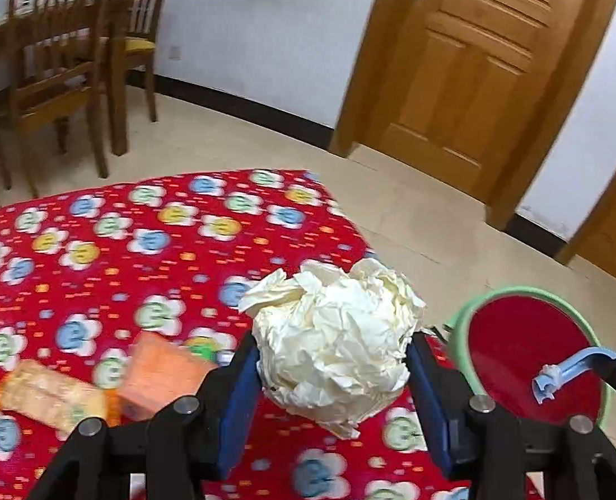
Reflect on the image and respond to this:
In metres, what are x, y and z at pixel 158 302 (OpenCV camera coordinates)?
(-0.121, 0.042, 0.257)

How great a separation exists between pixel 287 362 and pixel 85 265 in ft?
0.872

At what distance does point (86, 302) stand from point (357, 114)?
5.128ft

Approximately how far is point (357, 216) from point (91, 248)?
1169 millimetres

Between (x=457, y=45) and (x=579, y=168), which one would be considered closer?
(x=579, y=168)

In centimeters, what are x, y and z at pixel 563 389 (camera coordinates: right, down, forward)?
(36.4, 20.5, 36.6)

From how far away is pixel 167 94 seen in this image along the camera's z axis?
6.306 feet

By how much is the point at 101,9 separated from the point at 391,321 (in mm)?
1271

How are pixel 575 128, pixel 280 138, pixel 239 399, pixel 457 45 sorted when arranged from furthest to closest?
pixel 280 138
pixel 457 45
pixel 575 128
pixel 239 399

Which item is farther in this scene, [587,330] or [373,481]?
[587,330]

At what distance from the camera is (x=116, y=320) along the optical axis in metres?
0.236

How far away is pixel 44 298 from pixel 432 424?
0.302 meters

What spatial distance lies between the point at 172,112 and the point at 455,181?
162.5 cm

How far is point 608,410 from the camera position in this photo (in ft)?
0.856

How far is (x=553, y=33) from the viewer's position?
1.049 meters

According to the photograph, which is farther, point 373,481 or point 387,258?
point 387,258

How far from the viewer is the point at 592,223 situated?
1.256 metres

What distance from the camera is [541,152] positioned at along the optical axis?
4.036ft

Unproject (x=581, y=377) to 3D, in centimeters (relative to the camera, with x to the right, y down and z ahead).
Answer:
(37.0, 17.8, 33.9)

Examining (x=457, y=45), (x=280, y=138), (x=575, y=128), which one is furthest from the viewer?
(x=280, y=138)

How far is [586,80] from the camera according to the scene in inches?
37.37

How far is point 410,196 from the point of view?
1567 millimetres

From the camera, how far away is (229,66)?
1669 mm
